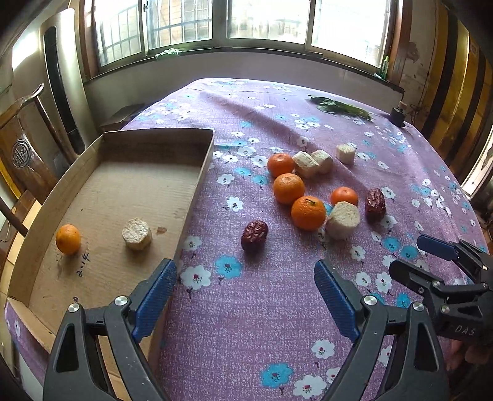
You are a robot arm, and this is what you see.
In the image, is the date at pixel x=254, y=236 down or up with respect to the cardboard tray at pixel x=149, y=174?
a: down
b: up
a

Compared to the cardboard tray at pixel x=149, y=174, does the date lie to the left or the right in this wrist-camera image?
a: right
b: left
a

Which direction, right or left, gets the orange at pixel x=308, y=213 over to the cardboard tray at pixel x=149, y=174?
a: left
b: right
a

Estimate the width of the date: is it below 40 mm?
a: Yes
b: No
a

